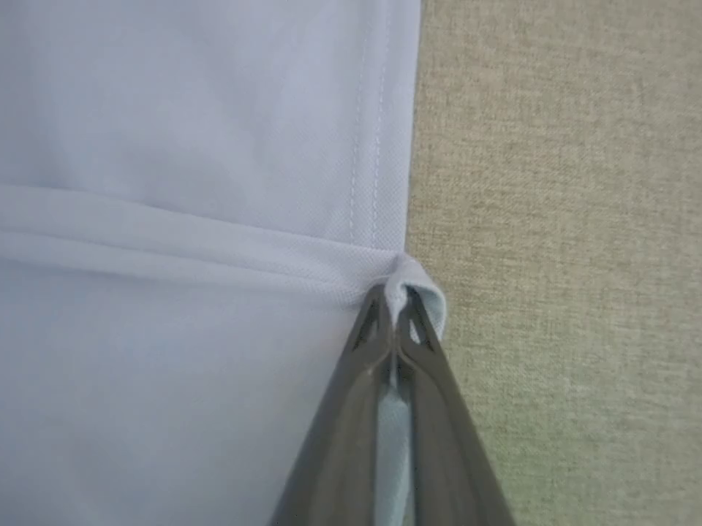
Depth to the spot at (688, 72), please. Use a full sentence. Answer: The estimated depth of the spot at (688, 72) from the camera is 10.0cm.
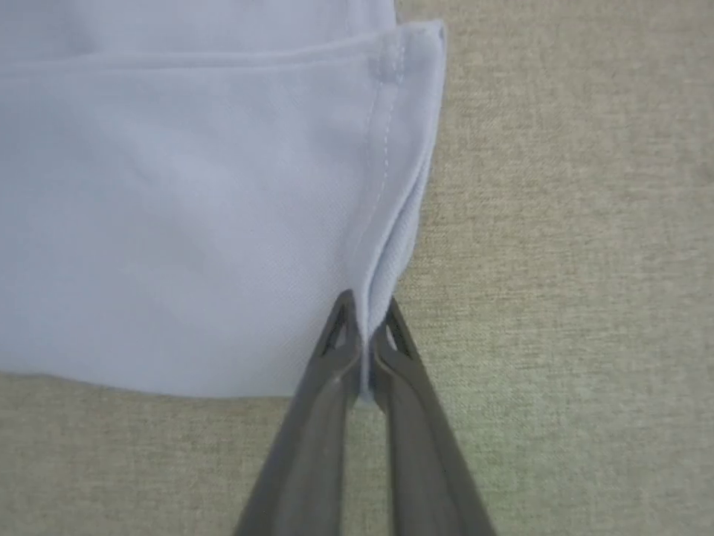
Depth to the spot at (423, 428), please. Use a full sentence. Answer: The estimated depth of the spot at (423, 428) from the camera is 6.3cm.
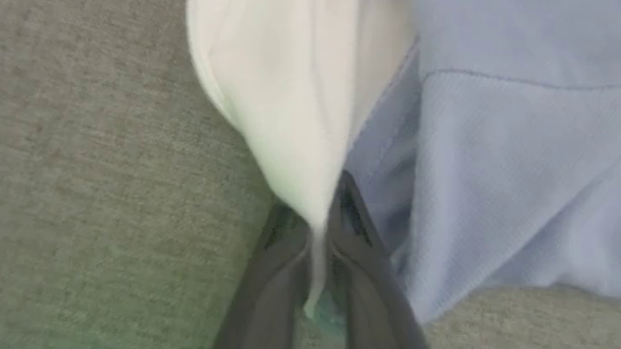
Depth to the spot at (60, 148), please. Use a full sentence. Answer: The estimated depth of the spot at (60, 148) from the camera is 9.5cm.
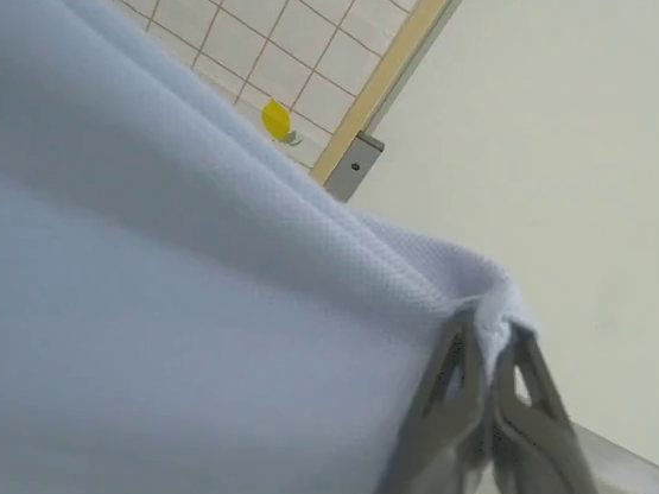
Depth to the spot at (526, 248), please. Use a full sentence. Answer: The estimated depth of the spot at (526, 248) from the camera is 85.8cm.
